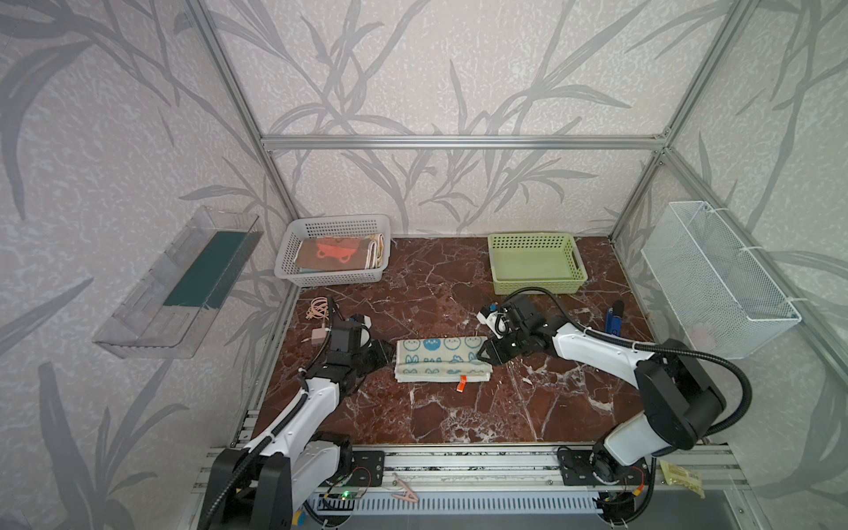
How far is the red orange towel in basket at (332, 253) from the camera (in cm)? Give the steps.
Edge pixels: (296, 253), (367, 253)
Actual size ≈ 24.6 cm
Size in pixels = 367 − 296 = 71 px
Focal length ≈ 330 px
Depth = focal length × actual size / size in pixels = 330 × 24.6 / 71 = 114.3 cm
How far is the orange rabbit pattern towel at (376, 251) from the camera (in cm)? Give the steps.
Edge pixels: (374, 268), (377, 234)
Actual size ≈ 12.3 cm
Size in pixels = √((377 − 374)² + (268 − 234)²) = 34 px
Depth = focal length × actual size / size in pixels = 330 × 12.3 / 34 = 119.4 cm
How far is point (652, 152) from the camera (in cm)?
101.0
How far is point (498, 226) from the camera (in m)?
1.267
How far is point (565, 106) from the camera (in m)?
0.918
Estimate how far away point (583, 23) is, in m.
0.766
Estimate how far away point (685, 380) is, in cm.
49.7
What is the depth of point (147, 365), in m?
0.632
